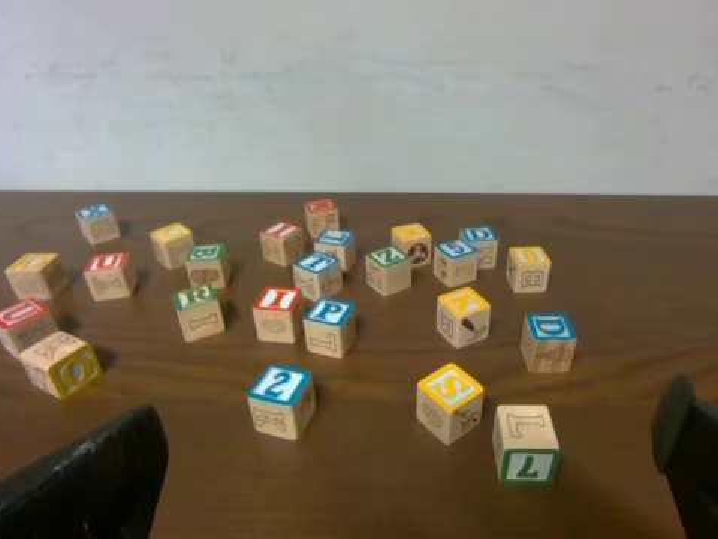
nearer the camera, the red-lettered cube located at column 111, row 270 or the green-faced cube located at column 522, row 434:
The green-faced cube
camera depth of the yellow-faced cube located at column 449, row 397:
0.278 metres
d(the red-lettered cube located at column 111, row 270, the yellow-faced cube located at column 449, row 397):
0.306 metres
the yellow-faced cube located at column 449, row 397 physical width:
0.041 metres
